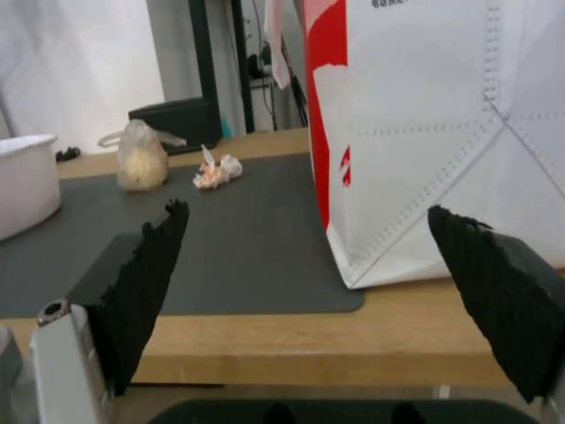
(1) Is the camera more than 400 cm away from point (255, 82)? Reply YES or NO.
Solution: NO
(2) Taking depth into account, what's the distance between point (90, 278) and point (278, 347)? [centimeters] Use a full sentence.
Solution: Going straight from point (90, 278) to point (278, 347) covers 16.7 cm.
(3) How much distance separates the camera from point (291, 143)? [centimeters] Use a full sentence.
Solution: From the lens, point (291, 143) is about 68.2 cm away.
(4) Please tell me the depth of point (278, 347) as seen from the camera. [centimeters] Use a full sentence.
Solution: In camera coordinates, point (278, 347) has a depth of 22.3 cm.
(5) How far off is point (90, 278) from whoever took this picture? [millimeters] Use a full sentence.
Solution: From the lens, point (90, 278) is about 78 mm away.
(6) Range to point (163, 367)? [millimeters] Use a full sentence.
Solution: From the lens, point (163, 367) is about 231 mm away.
